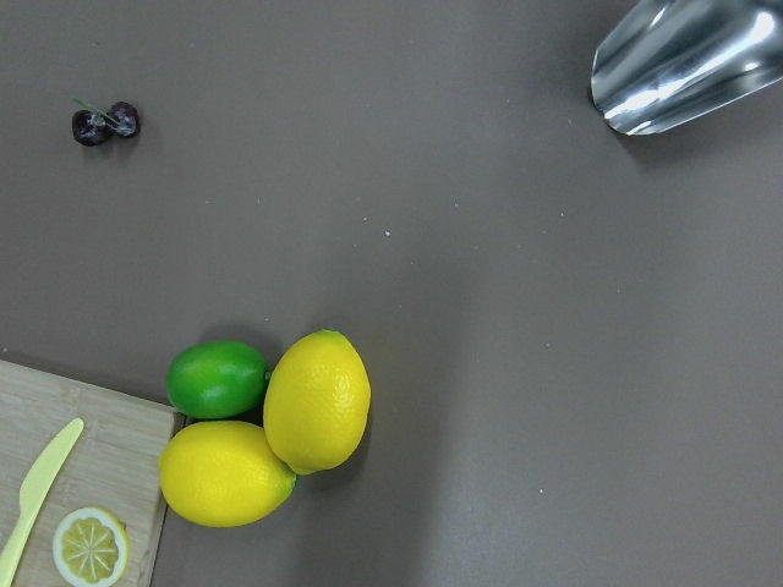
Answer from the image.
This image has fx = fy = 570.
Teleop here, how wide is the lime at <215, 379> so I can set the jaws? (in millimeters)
65 millimeters.

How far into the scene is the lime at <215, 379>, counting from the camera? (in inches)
14.5 inches.

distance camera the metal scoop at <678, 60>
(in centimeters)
35.2 centimeters.

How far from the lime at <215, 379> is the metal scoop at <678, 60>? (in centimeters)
35.6 centimeters.

